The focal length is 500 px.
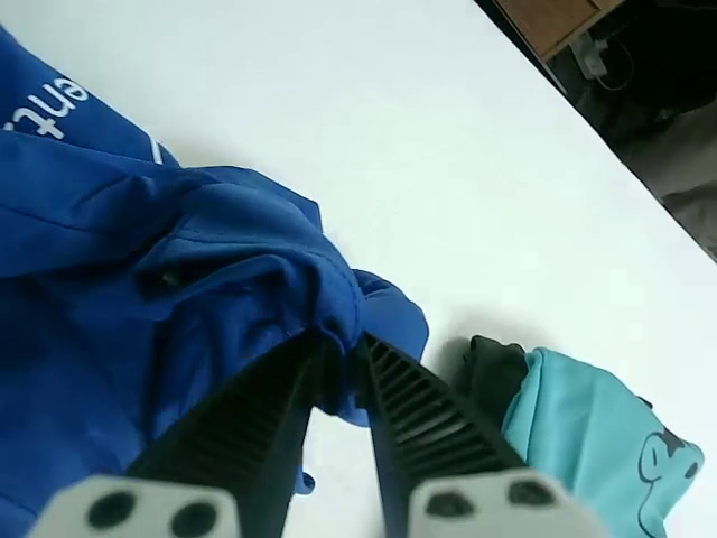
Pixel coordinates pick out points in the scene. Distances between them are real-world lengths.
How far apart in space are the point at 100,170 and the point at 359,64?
0.184 meters

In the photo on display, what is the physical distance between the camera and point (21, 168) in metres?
0.178

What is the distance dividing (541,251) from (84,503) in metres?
0.320

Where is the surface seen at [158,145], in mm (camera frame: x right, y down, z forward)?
(-96, -57, 231)

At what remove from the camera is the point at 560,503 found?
75 mm

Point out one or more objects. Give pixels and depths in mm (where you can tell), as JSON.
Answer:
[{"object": "teal shirt", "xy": [583, 444], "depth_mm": 253}, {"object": "blue shirt", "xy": [136, 269]}]

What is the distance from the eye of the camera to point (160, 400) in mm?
184

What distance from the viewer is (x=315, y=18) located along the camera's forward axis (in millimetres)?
314

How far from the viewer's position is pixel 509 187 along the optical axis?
0.348 m

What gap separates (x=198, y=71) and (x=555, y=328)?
0.871 feet

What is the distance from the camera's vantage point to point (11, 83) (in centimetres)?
19.2

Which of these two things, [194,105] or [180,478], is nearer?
[180,478]

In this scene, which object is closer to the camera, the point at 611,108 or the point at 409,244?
the point at 409,244

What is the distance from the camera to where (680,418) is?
36.3cm

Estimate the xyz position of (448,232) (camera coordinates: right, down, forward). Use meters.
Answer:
(0.049, -0.023, 0.316)

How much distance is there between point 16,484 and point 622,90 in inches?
75.47

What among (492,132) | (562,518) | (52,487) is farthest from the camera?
(492,132)

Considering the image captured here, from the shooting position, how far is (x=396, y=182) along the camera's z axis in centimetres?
30.9
